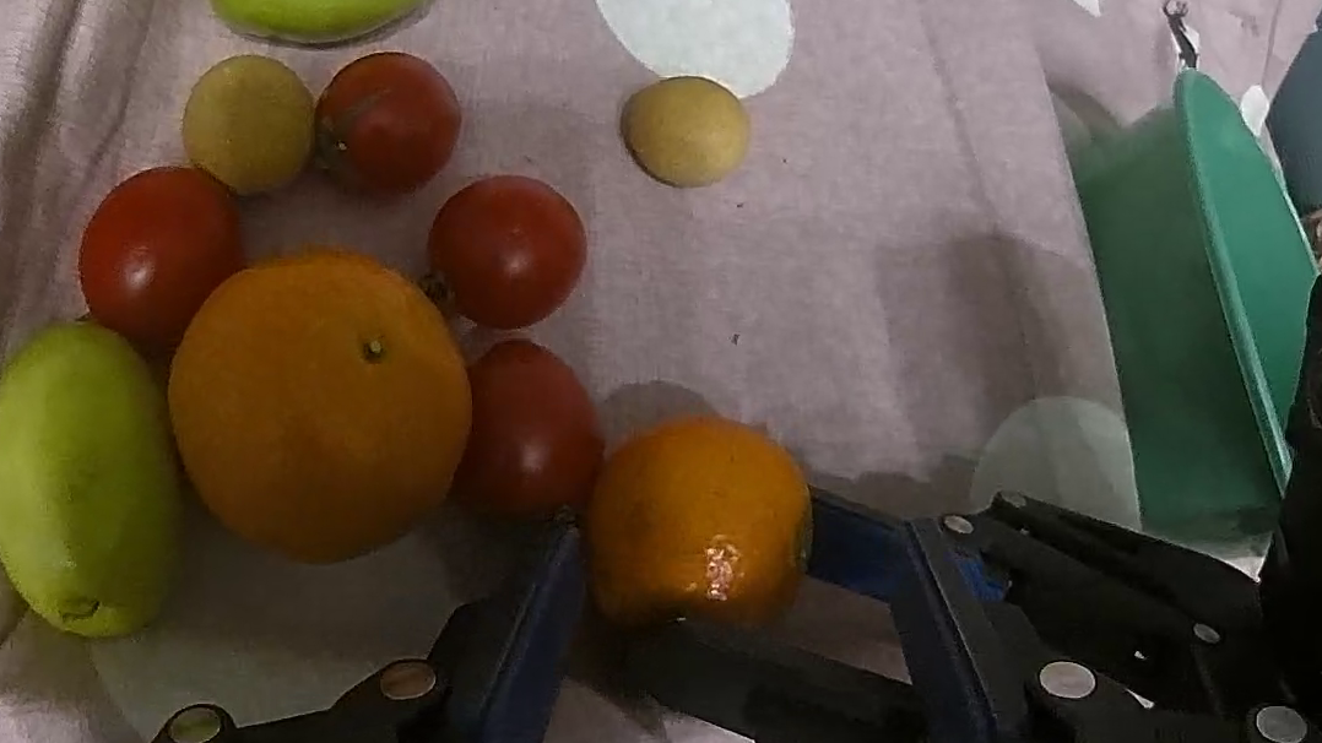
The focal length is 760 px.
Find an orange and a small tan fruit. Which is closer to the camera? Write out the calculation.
Orange: at (320, 407), depth ~ 8.3 cm
Small tan fruit: at (688, 130), depth ~ 16.4 cm
Compare the depths: 8.3 < 16.4
Closer to the camera: orange
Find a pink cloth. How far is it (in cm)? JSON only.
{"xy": [933, 42], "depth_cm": 24.5}
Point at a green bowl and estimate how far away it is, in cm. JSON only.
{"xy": [1207, 269], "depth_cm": 19.2}
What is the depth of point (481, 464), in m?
0.12
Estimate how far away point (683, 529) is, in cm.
11.4
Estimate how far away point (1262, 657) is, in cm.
11.4
